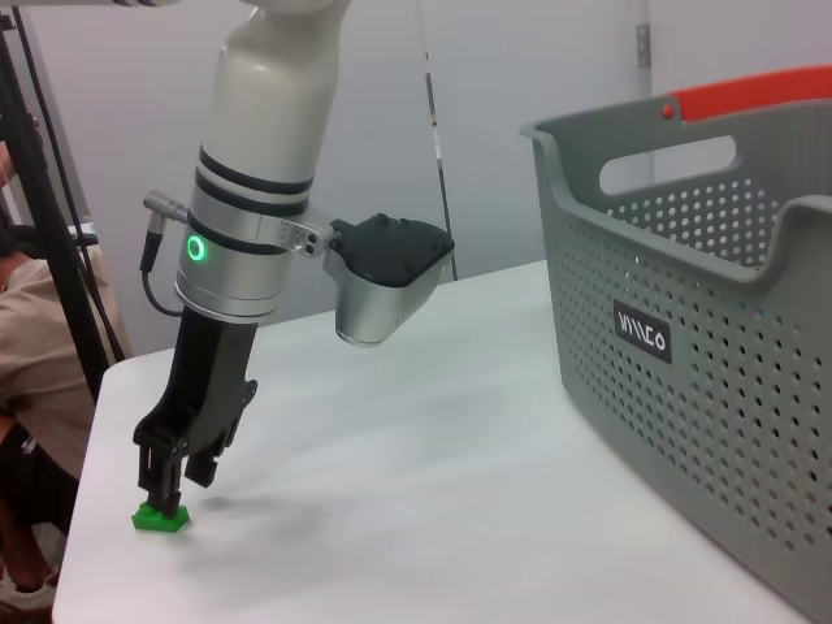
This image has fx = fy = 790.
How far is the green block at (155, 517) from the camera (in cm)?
49.4
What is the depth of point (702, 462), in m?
0.397
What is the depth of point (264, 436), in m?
0.598
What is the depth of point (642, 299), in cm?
41.1
